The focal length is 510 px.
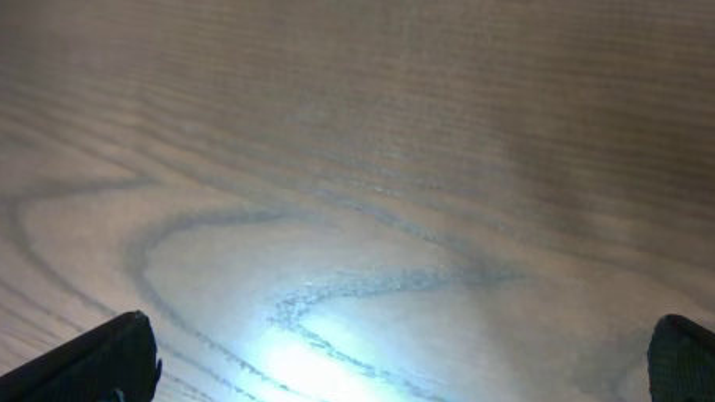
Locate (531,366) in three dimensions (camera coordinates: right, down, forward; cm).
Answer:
(7.3, 6.9, 21.4)

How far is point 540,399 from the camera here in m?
0.211

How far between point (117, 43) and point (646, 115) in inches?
11.26

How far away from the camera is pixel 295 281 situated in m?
0.252

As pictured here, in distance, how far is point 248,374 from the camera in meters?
0.256

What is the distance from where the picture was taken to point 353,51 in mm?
253

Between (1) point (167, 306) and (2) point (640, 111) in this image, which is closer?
(2) point (640, 111)

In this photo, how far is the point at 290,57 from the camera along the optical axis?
0.868ft

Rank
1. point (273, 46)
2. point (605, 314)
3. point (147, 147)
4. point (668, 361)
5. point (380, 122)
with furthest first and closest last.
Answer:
point (147, 147) → point (273, 46) → point (380, 122) → point (605, 314) → point (668, 361)

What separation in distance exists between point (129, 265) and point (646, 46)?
27.7cm

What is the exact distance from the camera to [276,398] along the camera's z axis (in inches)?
9.85

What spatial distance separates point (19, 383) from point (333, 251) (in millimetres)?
179

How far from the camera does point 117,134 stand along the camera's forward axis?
0.296 metres

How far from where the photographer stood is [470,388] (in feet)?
0.725

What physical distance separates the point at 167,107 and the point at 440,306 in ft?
0.596

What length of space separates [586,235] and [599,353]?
4.8 centimetres

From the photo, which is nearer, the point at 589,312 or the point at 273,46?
the point at 589,312

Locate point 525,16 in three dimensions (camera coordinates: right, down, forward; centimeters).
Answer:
(7.7, -8.5, 22.6)

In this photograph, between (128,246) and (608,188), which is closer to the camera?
(608,188)

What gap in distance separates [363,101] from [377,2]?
0.051 metres

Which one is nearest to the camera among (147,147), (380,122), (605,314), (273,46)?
(605,314)

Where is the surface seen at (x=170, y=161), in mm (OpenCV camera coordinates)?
(-100, -22, 283)

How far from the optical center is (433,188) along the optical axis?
23.3cm
